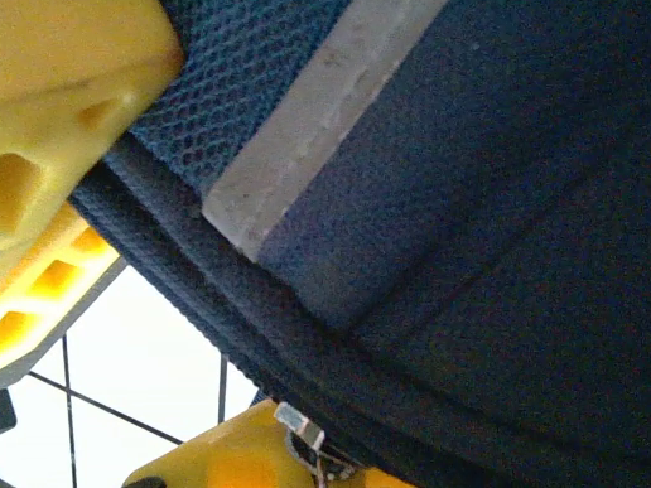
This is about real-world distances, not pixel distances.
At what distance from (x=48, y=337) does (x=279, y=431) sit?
52 millimetres

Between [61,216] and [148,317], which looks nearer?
[61,216]

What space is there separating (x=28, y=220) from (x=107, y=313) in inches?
7.64

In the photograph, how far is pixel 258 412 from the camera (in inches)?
3.25

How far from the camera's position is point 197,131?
0.062 m

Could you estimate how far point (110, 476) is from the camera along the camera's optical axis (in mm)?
275

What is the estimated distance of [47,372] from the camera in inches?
10.70

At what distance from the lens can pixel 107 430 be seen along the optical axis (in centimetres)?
26.4

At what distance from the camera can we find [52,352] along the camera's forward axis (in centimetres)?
26.5

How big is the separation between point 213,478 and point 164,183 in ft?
0.128

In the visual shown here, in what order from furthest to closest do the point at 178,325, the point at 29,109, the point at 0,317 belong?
the point at 178,325
the point at 0,317
the point at 29,109

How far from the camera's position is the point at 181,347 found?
0.225 meters

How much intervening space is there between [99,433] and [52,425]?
0.039 meters

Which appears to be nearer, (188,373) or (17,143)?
(17,143)

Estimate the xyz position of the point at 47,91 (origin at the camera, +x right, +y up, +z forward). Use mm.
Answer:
(-28, 16, 49)

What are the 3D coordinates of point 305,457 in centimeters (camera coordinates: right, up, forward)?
(-0.3, -2.9, 6.8)

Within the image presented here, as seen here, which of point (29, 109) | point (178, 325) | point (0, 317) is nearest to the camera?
point (29, 109)

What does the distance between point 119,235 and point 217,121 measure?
0.066ft

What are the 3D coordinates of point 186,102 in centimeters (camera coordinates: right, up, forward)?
(-1.7, 1.8, 6.1)

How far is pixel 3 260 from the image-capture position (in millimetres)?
65

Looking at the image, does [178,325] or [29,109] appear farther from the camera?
[178,325]

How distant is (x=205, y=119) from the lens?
61 mm

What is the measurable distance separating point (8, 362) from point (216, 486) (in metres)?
0.050
